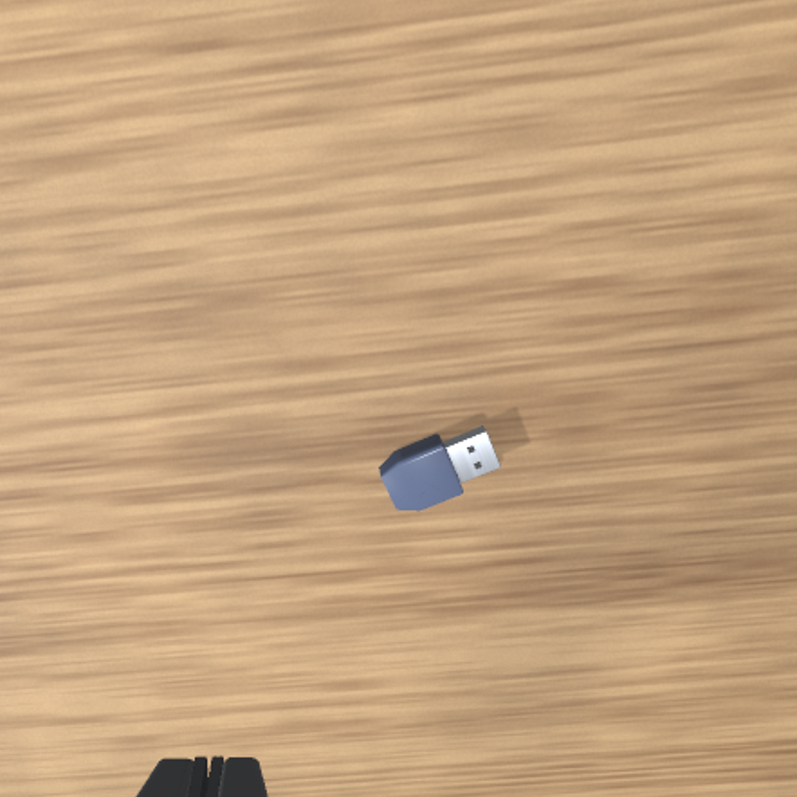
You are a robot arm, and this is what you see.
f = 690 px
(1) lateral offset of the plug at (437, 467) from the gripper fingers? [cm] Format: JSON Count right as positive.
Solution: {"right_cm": 4.9}
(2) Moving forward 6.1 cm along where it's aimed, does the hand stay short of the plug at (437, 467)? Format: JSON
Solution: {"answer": true}
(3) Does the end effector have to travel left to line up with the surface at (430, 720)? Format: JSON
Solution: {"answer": false}
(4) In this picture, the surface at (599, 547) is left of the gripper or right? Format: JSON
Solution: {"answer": "right"}
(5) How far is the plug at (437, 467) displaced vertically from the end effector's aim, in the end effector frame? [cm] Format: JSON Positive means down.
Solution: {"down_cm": -0.5}
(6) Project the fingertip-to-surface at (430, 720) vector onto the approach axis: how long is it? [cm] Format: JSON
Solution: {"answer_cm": 10.4}
